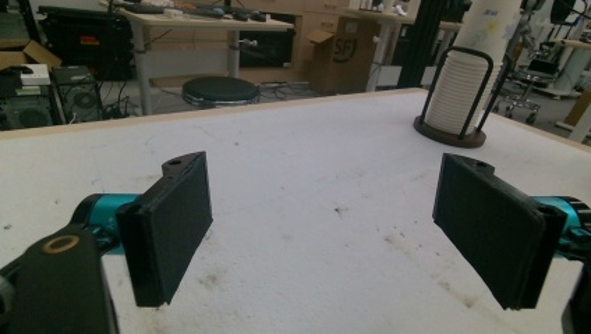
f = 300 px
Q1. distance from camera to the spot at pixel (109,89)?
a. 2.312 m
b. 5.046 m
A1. a

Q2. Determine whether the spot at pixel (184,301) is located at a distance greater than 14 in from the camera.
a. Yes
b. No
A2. b

